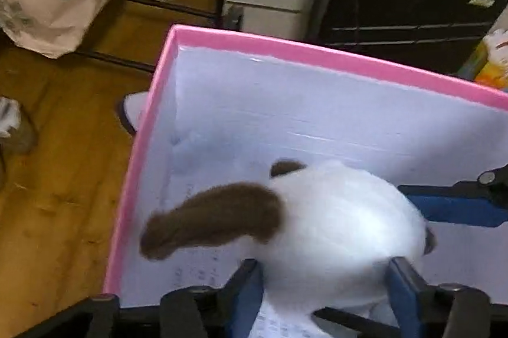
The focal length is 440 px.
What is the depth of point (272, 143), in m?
0.247
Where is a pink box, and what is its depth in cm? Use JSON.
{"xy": [362, 63], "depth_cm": 19.7}
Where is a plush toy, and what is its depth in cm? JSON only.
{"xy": [339, 228], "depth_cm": 15.2}
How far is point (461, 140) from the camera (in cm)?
24.2
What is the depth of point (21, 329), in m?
0.713
